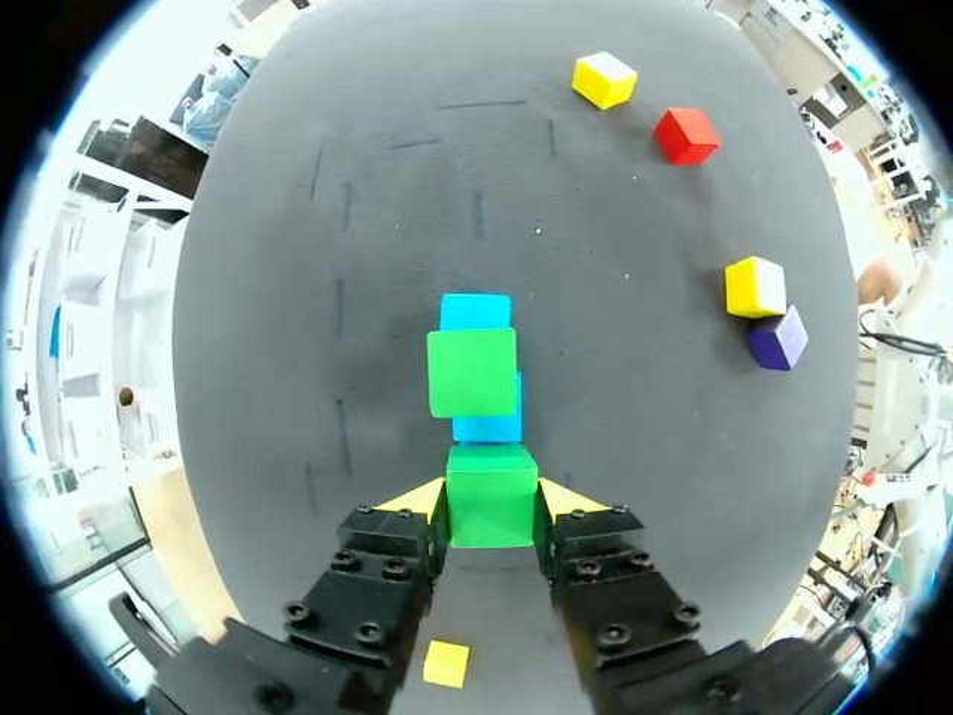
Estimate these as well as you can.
When a scanner sweeps this picture from top to bottom, does it reach the yellow cube near 755,294 later than the red cube near 687,137?
yes
In image coordinates where y increases downward, which object has the bigger y value: the red cube near 687,137 or the green cube near 471,364?
the green cube
Imagine a barrier running down the left edge of the frame. Which would be nearer to it sideways, the green cube near 471,364 or the yellow cube near 755,294?
the green cube
After rotating this photo by 180 degrees, is the yellow cube near 755,294 to the right or left of the green cube near 471,364?
left
